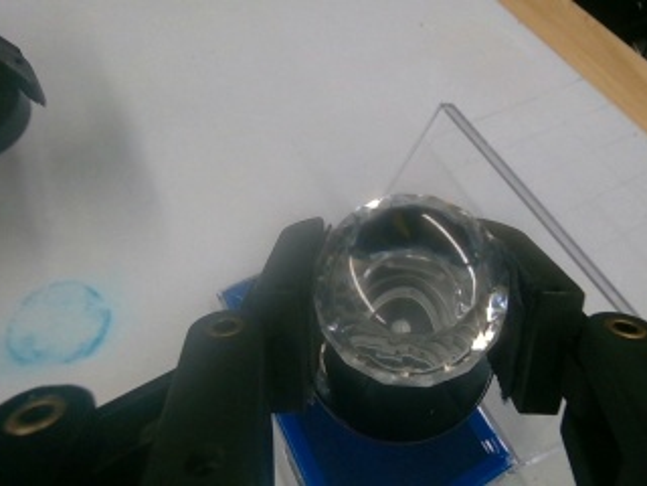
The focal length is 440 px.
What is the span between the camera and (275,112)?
307 millimetres

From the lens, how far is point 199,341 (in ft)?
0.231

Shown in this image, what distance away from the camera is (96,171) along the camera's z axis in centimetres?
28.1

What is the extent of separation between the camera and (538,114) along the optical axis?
1.013ft

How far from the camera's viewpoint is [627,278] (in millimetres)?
243

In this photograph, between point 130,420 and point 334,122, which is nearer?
point 130,420

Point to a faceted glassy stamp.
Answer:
(411, 288)

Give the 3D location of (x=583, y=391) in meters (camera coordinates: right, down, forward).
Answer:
(0.041, 0.024, 0.066)

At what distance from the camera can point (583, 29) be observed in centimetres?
38.9

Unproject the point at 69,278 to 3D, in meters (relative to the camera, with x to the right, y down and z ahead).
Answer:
(-0.134, 0.019, 0.246)

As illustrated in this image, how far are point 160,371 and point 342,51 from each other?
26.0 centimetres

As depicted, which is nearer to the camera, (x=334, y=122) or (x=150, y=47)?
(x=334, y=122)

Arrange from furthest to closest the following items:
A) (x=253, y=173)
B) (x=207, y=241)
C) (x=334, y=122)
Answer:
(x=334, y=122), (x=253, y=173), (x=207, y=241)

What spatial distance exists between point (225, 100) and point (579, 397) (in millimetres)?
295

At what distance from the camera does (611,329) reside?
0.065 meters

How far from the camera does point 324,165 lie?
0.284 m

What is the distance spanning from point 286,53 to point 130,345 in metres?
0.235

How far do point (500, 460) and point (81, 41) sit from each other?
0.386 meters
